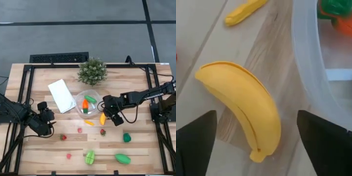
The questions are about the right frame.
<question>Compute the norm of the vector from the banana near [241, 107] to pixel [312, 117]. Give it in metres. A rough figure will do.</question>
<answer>My estimate is 0.05 m.</answer>
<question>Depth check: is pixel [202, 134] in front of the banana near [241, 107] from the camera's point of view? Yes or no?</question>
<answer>Yes</answer>
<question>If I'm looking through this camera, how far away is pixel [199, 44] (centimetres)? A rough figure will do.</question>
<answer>About 15 cm.</answer>
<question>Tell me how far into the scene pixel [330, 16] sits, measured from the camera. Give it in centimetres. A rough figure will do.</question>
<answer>Its depth is about 17 cm.</answer>
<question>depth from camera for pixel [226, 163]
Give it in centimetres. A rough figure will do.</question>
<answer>14 cm from the camera.</answer>
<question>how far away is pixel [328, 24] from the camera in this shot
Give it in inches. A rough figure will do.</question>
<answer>Maybe 7 in.</answer>
